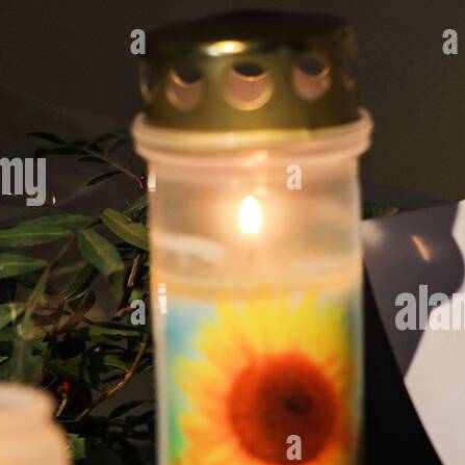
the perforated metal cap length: 0.054 metres.
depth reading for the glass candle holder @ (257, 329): 0.677 metres.
